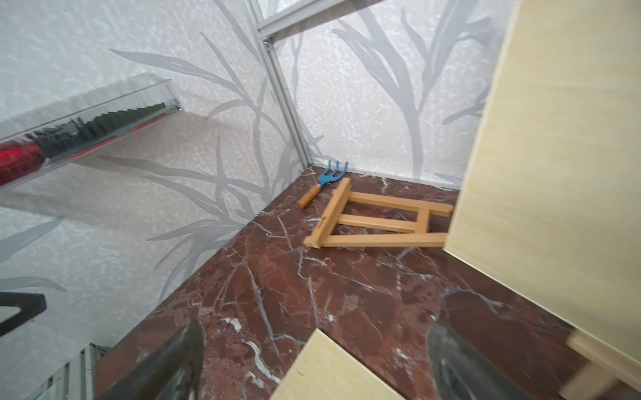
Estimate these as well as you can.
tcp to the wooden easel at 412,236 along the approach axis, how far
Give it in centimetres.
26.7 centimetres
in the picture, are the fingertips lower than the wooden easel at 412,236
yes
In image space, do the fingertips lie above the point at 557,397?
yes
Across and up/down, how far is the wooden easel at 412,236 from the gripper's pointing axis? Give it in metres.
right 0.172 metres; down 0.141 metres
